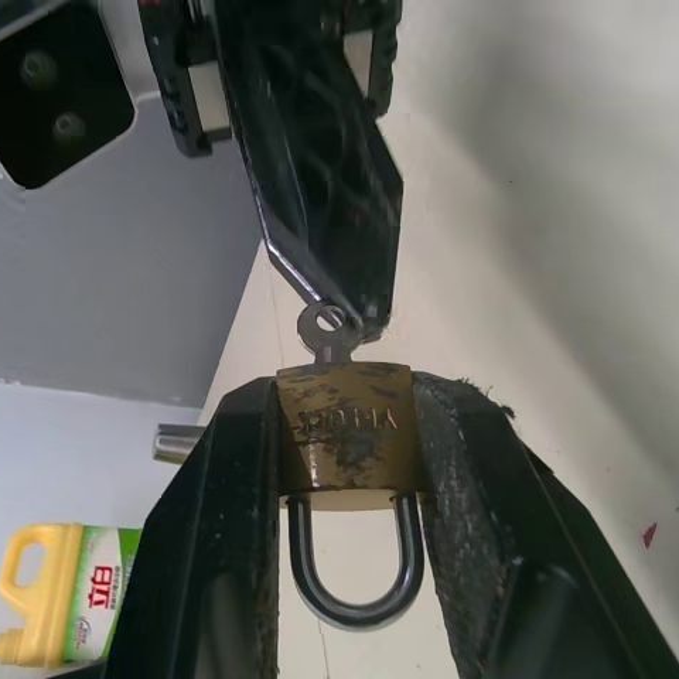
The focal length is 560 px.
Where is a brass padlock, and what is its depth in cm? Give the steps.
Location: (351, 437)
Edges: (348, 324), (354, 628)
Size in the image = sqrt((354 - 348)**2 + (628 - 324)**2) = 304 px
Physical size ~ 5.0 cm
Distance = focal length * physical size / size in the image = 560 * 5.0 / 304 = 9.2 cm
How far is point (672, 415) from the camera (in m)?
0.133
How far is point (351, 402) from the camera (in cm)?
8.9
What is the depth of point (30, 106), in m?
0.128
